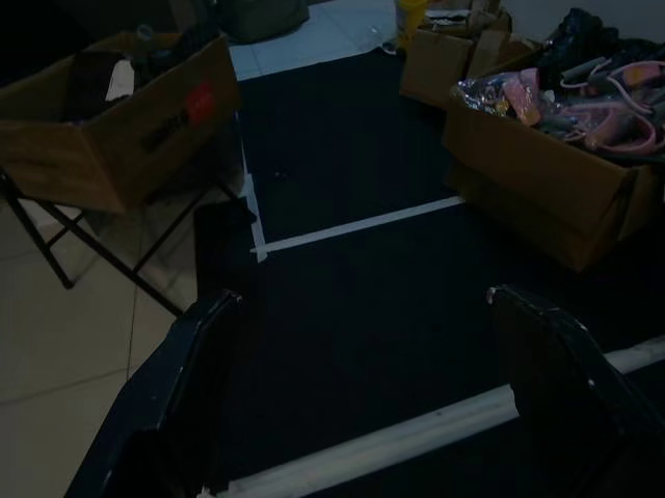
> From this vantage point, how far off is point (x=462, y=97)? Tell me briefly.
Roughly 1.095 metres.
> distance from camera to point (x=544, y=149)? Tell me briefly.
Somewhere near 0.981 metres.
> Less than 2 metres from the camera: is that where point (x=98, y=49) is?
Yes
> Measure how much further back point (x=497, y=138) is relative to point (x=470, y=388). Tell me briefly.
Around 0.164 metres deeper.
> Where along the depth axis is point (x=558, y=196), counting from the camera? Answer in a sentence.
I'd estimate 1.009 metres.
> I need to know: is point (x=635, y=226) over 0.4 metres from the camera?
Yes
